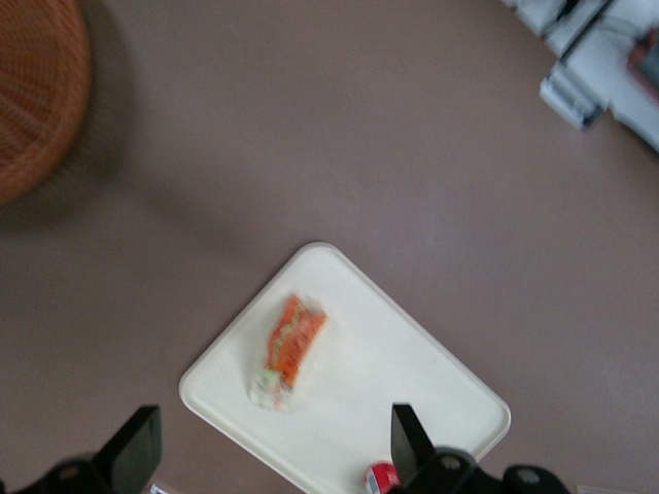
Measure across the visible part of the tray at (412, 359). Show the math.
Physical span ≈ 26.1 cm
Opposite edges: (280, 473), (417, 324)
Span in the image = √((417 − 280)² + (473 − 324)²) = 202 px
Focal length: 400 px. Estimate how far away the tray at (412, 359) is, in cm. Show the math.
Distance from the camera = focal length × physical span / span in the image = 400 × 26.1 / 202 = 51.7 cm
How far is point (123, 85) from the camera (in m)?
0.408
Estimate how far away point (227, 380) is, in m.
0.477
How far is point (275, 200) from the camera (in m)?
0.446
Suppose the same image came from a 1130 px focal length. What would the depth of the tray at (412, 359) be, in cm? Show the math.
Distance from the camera = focal length × physical span / span in the image = 1130 × 26.1 / 202 = 146.0 cm
